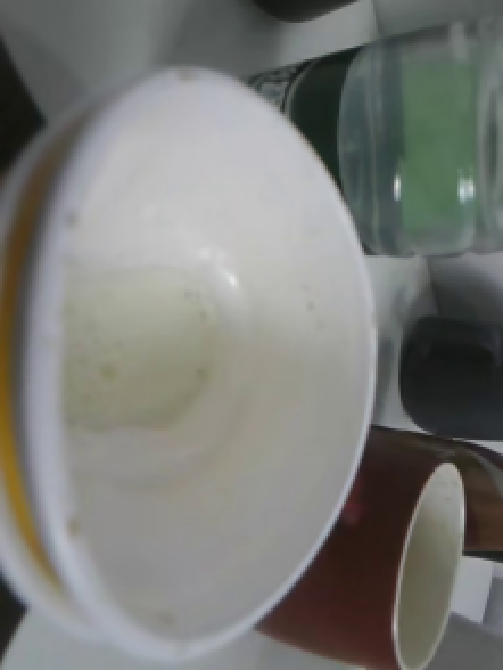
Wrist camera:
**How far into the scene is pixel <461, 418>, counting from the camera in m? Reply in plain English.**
Pixel <461, 418> is at a depth of 0.350 m.

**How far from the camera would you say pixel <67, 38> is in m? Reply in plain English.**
The distance from the camera to pixel <67, 38> is 0.149 m.

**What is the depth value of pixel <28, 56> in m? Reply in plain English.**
Relative to the camera, pixel <28, 56> sits at a depth of 0.140 m.

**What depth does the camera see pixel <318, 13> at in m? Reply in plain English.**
The distance from the camera to pixel <318, 13> is 0.225 m.

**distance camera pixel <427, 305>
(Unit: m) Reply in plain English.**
From where the picture was taken, pixel <427, 305> is about 0.416 m away.

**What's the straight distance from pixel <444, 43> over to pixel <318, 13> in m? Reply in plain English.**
The segment joining pixel <444, 43> and pixel <318, 13> has a length of 0.127 m.

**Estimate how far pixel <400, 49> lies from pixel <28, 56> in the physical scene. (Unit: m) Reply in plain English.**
Taking depth into account, pixel <28, 56> and pixel <400, 49> are 0.098 m apart.

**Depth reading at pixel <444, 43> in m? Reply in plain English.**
Measured from the camera, pixel <444, 43> is 0.122 m away.

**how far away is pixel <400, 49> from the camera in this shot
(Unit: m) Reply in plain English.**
Measured from the camera, pixel <400, 49> is 0.127 m away.

